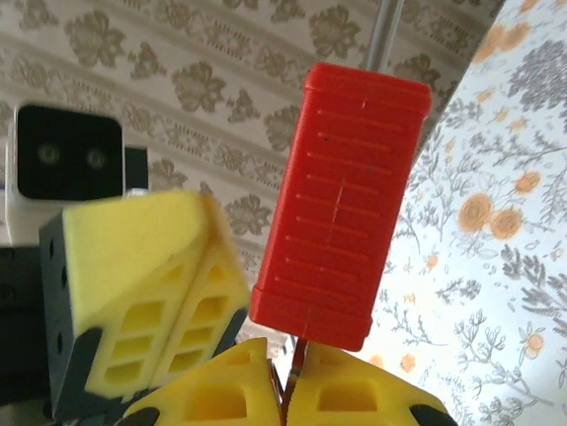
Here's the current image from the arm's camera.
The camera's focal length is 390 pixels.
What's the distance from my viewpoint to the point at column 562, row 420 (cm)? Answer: 24
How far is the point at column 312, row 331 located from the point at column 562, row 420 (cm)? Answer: 27
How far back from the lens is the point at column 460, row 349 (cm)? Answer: 33
